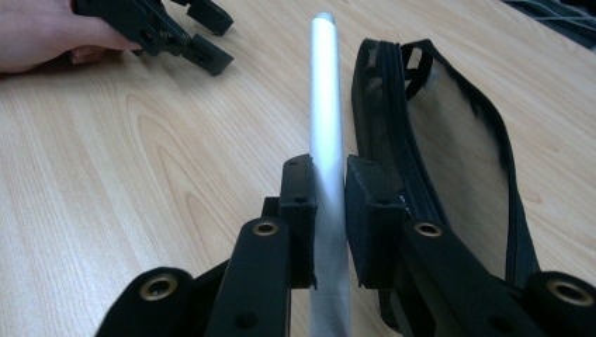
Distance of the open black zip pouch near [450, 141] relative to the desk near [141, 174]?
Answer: 9.9 inches
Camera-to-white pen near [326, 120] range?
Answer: 4.6 inches
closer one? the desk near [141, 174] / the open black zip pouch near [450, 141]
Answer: the desk
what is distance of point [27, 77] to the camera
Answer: 10.5 inches
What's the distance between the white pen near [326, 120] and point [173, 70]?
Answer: 8.8 inches
